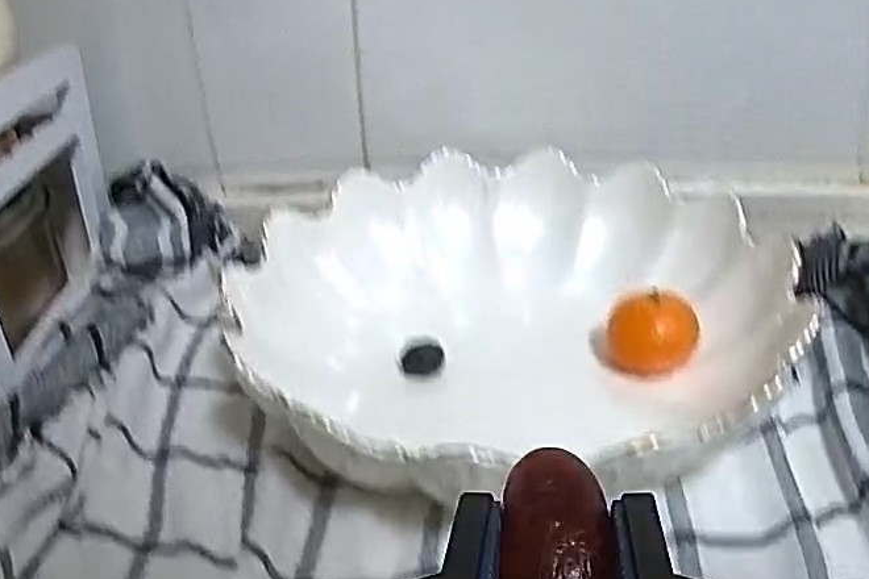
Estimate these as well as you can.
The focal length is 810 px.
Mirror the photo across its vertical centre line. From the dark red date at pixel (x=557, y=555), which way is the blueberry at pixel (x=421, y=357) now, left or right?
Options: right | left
right
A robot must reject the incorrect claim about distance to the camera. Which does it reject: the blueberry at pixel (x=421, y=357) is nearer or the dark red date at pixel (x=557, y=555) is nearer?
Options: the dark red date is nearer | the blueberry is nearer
the blueberry is nearer
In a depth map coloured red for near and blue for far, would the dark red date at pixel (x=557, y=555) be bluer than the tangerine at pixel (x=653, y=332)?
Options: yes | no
no
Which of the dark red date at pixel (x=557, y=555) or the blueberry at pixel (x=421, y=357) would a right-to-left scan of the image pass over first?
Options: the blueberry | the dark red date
the dark red date
